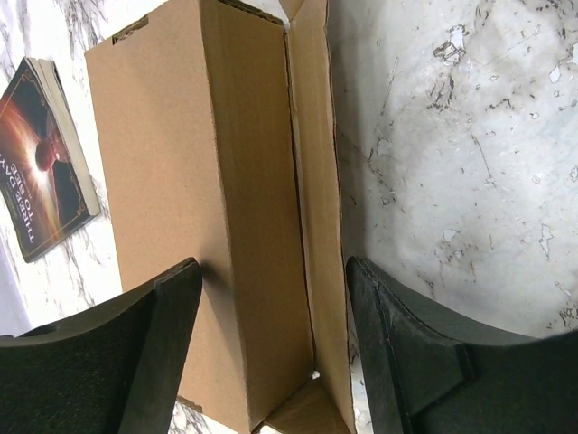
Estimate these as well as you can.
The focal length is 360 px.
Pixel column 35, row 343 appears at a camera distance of 0.06 m.
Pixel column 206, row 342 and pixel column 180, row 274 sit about 0.05 m from each other.
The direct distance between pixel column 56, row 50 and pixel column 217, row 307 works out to 0.30 m.
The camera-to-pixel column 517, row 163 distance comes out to 0.12 m.
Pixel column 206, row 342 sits 0.16 m from the camera.
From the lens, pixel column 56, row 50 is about 0.31 m away.
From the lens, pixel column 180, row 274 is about 0.12 m away.
